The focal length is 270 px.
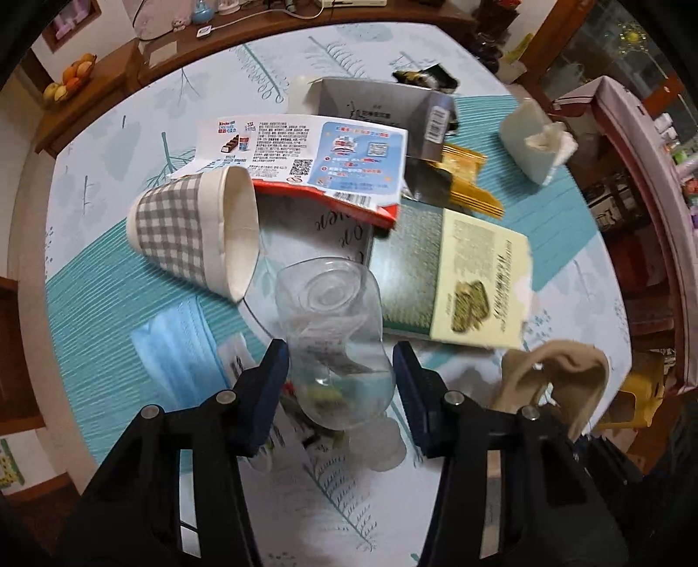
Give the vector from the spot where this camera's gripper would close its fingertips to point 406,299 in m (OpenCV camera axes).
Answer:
(0.036, -0.021, 0.025)

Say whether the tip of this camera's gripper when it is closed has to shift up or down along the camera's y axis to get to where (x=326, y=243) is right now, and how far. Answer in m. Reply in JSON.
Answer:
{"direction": "up", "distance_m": 0.058}

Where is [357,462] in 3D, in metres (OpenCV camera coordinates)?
(0.009, 0.131, 0.155)

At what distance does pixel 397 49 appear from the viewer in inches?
10.18

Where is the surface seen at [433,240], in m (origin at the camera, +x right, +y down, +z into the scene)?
(0.056, -0.023, 0.163)

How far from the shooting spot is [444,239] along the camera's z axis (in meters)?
0.164

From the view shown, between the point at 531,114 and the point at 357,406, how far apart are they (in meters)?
0.270

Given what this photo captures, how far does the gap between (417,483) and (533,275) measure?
196mm

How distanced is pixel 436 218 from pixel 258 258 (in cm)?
12.5

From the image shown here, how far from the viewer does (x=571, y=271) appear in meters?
0.198

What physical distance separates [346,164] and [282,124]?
0.212ft

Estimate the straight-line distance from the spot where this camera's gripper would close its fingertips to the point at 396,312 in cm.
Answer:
4.0

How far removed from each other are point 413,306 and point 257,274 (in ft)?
0.352

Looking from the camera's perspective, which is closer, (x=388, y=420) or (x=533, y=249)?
(x=388, y=420)

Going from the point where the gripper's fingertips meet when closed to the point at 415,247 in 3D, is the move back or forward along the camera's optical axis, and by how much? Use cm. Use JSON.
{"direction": "forward", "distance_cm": 3.1}

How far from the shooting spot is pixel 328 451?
157mm

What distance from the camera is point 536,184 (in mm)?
219

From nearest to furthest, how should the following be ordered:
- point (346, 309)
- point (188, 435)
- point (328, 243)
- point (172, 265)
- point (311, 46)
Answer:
1. point (188, 435)
2. point (346, 309)
3. point (172, 265)
4. point (328, 243)
5. point (311, 46)

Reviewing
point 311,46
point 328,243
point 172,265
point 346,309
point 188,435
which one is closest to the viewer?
point 188,435

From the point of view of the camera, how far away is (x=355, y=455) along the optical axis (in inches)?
6.17

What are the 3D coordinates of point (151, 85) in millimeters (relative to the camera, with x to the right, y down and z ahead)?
(-284, -280, 239)

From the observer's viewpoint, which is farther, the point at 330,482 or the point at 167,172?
the point at 167,172

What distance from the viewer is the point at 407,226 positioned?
164 millimetres

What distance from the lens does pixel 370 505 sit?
14.7cm

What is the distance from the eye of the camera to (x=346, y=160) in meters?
0.168

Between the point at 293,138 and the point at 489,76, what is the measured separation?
313mm
